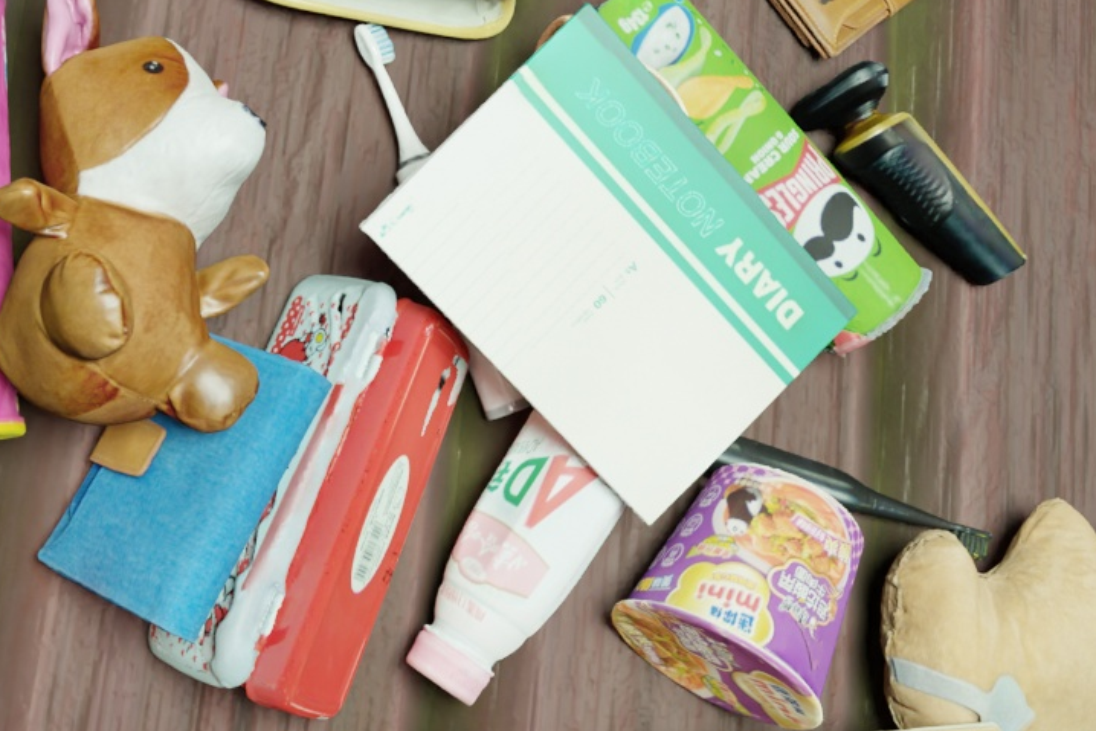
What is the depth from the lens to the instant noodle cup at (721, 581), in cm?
71.2
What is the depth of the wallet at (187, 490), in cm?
65.0
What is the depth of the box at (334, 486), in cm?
68.0
